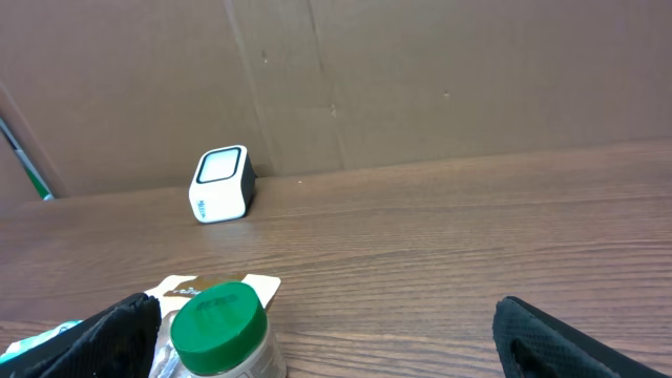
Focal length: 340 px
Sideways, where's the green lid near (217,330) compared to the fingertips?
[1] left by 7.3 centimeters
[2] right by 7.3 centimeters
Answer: 1
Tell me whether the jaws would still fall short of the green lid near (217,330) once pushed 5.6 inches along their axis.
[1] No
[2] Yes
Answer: 1
